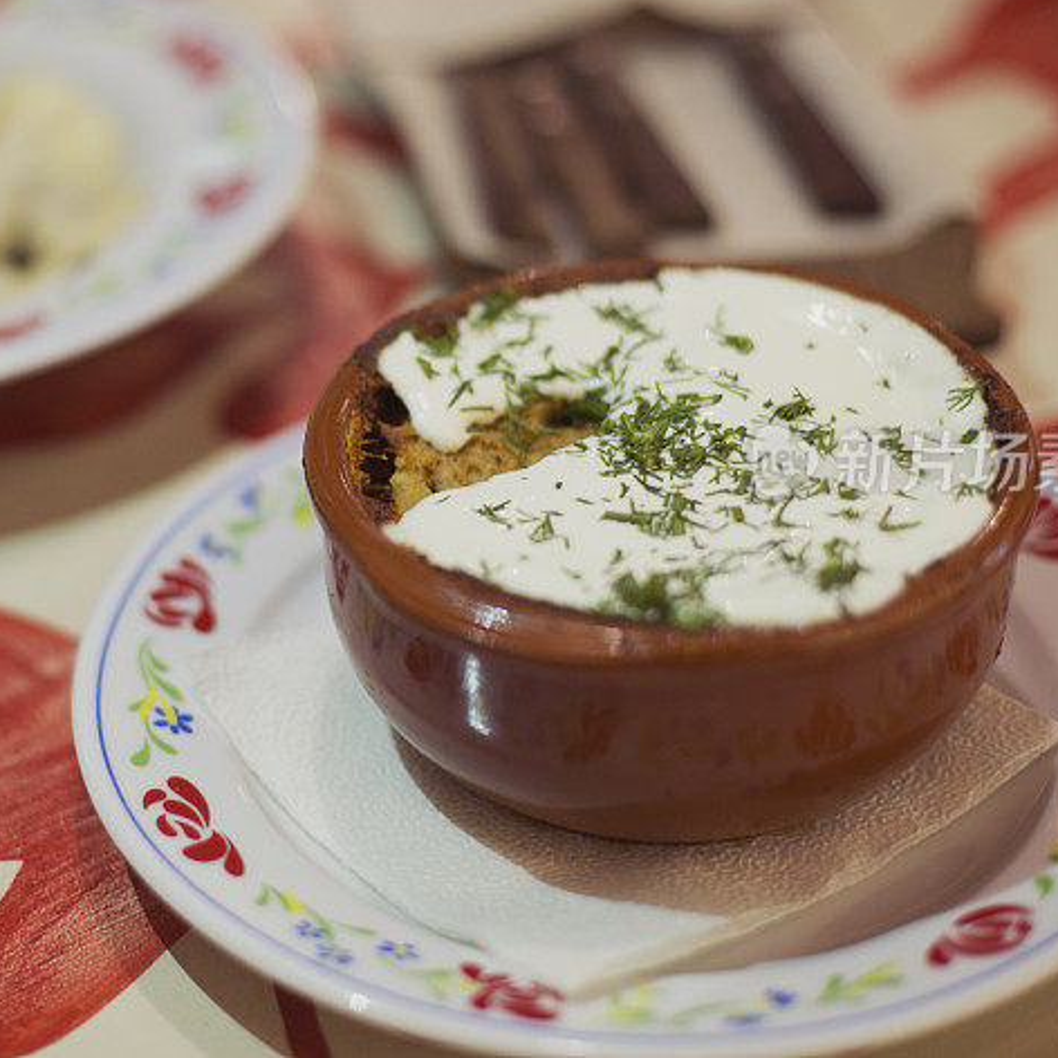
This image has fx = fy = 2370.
Query: How far into the scene is the terracotta clay bowl at [646, 678], counting from the camera? [m] Reply in plain English.
Result: 0.396 m.
Query: Range to the baked dish in clay bowl at [666, 536]? [m] Reply in plain English.
Result: The baked dish in clay bowl at [666, 536] sits about 0.420 m away.
Query: Hey, which is nearer the camera, the white paper napkin or the spot at pixel [81, 402]? Reply in plain English.
Result: It's the white paper napkin.
